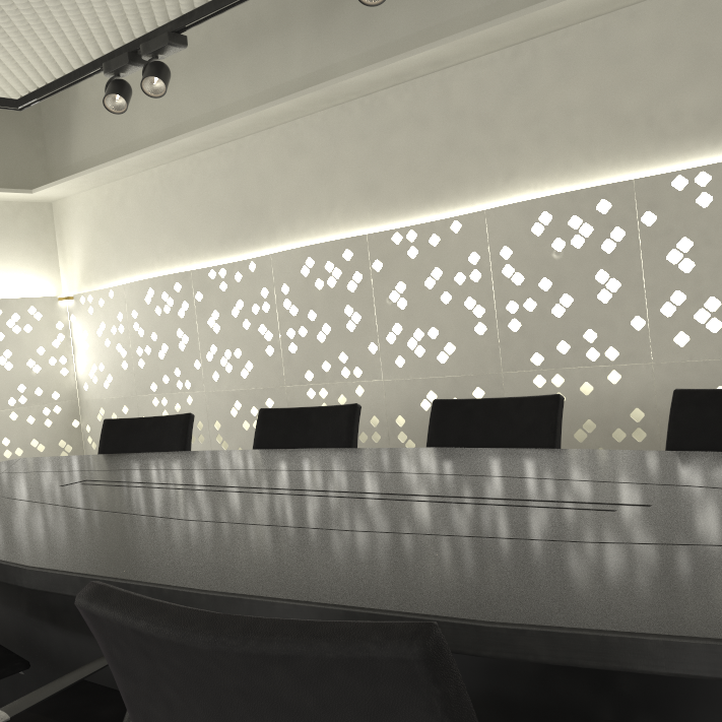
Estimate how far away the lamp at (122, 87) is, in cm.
328.6
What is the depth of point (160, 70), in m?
3.069
